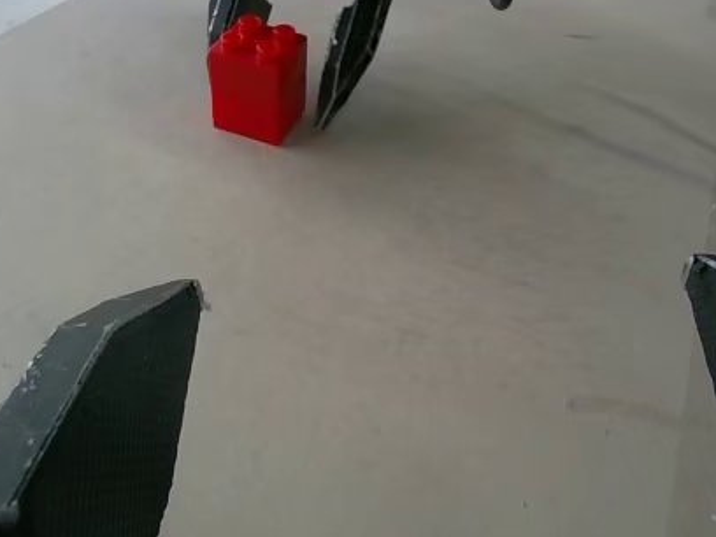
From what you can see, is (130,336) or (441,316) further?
(441,316)

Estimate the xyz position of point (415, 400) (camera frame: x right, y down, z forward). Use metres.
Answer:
(0.017, 0.040, 0.208)

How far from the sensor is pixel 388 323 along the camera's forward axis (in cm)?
22.9

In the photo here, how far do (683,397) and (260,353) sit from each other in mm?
134

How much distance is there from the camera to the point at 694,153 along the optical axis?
1.046 feet

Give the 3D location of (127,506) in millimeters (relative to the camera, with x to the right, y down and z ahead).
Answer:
(-25, 26, 75)

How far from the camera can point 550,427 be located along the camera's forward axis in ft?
0.671

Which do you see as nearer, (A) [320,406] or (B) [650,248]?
(A) [320,406]

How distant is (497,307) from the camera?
0.237m

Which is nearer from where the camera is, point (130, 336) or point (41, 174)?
point (130, 336)

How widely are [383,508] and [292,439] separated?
1.25 inches

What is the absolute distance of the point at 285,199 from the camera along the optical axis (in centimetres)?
26.8

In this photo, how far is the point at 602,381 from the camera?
0.219 metres

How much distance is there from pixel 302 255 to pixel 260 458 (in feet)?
0.265

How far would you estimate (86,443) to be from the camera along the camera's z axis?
0.222ft

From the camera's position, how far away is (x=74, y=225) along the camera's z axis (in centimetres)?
24.7

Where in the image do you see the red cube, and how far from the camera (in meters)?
(257,76), 0.275 meters

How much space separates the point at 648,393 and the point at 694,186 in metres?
0.126
